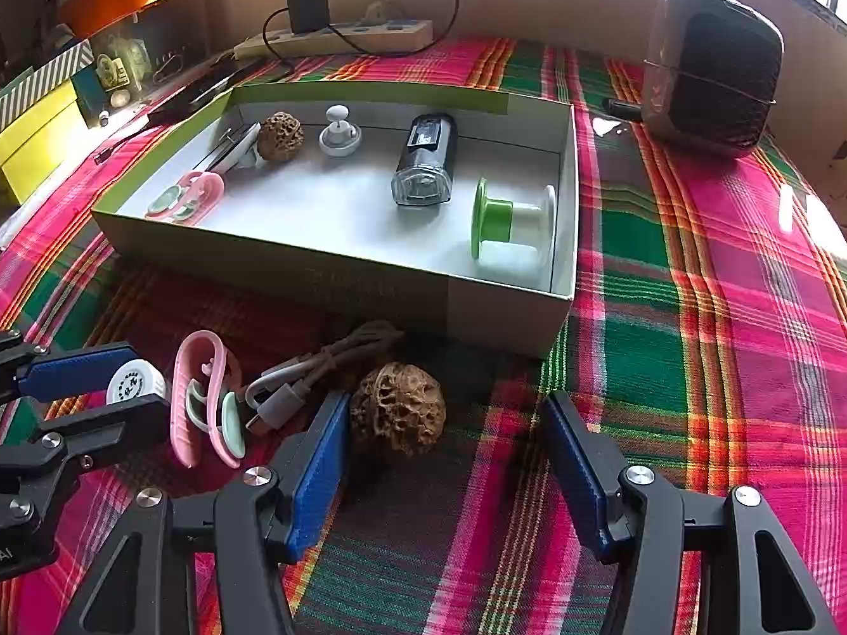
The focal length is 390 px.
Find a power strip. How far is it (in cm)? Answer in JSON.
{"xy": [333, 38], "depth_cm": 35.9}
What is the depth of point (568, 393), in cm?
12.7
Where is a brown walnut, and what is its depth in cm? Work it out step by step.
Position in the image: (398, 409)
Edges: (350, 409), (446, 409)
Apparent span = 446 − 350 = 96 px
Actual span ≈ 2.7 cm
Distance from the camera = focal length × actual span / apparent span = 390 × 2.7 / 96 = 11.0 cm
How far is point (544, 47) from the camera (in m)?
0.401
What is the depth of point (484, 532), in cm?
10.1
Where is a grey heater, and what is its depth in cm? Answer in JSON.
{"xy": [711, 73], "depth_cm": 19.1}
